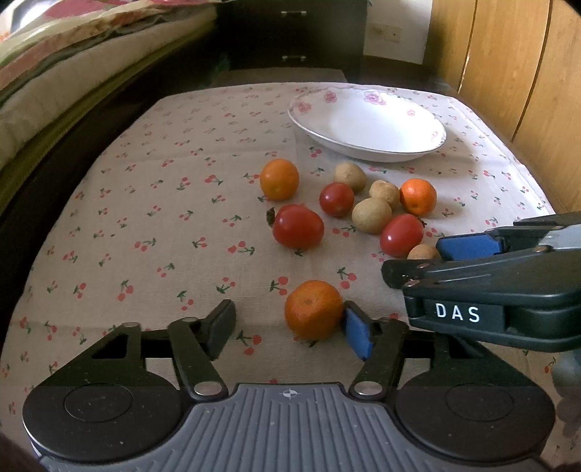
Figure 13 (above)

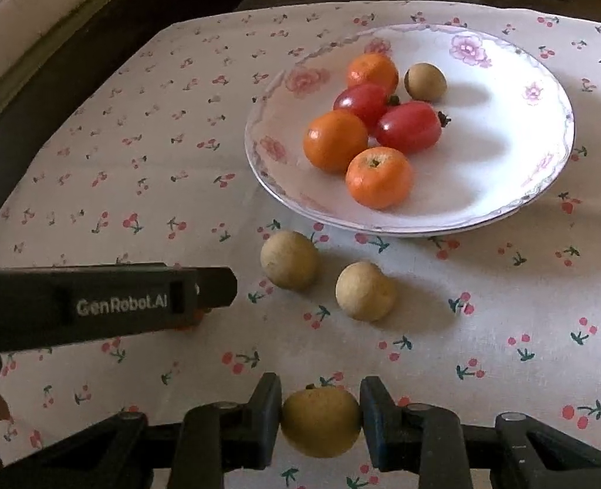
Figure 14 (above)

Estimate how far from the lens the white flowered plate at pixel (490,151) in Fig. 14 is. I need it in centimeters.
Around 22.9 cm

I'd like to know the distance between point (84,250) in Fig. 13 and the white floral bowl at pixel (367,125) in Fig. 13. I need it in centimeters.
Around 34.3 cm

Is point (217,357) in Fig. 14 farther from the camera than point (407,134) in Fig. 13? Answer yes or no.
No

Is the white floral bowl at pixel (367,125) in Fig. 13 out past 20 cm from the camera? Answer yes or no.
Yes

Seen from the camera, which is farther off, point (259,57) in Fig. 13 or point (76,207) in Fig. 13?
Point (259,57) in Fig. 13

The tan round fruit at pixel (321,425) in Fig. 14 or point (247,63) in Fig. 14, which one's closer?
The tan round fruit at pixel (321,425) in Fig. 14

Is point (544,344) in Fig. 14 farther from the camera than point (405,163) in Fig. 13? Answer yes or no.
No

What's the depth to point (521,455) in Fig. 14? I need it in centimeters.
Around 6.7 cm

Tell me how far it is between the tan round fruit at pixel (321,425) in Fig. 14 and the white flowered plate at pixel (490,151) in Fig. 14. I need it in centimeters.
Around 18.5 cm

